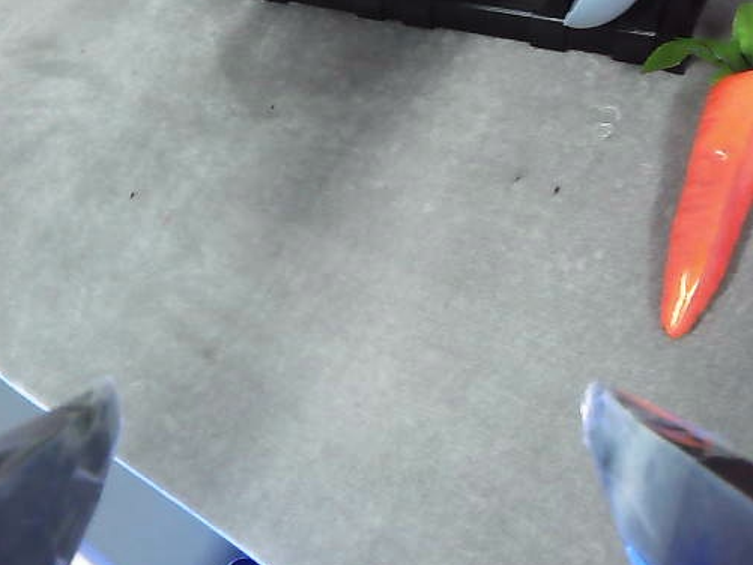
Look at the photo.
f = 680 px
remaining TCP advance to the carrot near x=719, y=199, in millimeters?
The approach depth from the fingertips to the carrot near x=719, y=199 is about 201 mm.
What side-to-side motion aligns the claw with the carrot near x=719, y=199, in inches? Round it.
The arm's lateral step to align the jaws with the carrot near x=719, y=199 is 7 in right.
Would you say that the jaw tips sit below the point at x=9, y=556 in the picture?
No.
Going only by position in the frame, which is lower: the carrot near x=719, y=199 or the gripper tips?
In the frame, the gripper tips appear lower than the carrot near x=719, y=199.
